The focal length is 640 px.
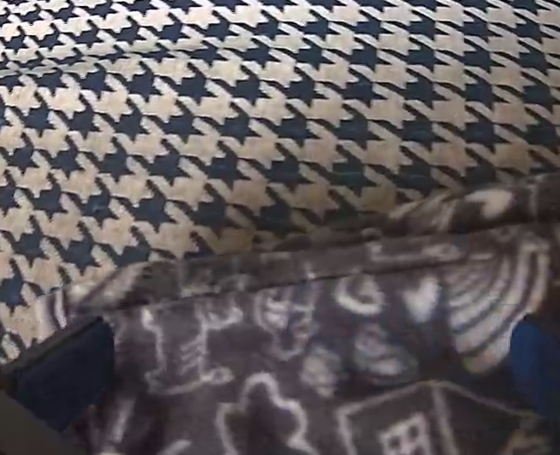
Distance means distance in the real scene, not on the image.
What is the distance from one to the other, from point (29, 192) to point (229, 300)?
0.126 m

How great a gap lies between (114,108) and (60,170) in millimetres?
38

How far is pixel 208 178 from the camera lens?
24.2cm

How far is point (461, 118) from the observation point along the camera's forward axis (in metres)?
0.235

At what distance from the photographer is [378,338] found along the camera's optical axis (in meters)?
0.163

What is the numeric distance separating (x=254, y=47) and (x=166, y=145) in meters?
0.065

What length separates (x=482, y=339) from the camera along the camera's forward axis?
0.532 ft

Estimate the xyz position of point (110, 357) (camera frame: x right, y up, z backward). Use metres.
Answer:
(-0.039, -0.030, -0.141)

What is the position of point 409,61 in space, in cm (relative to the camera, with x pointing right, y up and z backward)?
(5.5, 7.0, -25.9)

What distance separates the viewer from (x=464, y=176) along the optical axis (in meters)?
0.220

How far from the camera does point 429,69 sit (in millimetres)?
254

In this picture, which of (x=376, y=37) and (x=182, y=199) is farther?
(x=376, y=37)

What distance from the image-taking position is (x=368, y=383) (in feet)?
0.515

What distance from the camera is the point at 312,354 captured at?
0.162 meters

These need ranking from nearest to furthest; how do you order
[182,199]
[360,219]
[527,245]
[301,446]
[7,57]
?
1. [301,446]
2. [527,245]
3. [360,219]
4. [182,199]
5. [7,57]

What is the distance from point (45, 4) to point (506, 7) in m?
0.254

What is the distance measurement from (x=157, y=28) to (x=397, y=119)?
13.7 centimetres

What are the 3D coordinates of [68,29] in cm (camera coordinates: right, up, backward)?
(-11.6, 10.4, -31.8)

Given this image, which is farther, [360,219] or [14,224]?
[14,224]

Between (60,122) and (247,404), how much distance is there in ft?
0.564

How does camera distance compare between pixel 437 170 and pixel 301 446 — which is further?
pixel 437 170

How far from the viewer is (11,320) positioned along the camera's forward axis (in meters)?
0.218

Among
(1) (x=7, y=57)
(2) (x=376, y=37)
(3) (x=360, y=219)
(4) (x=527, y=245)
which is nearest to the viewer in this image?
(4) (x=527, y=245)
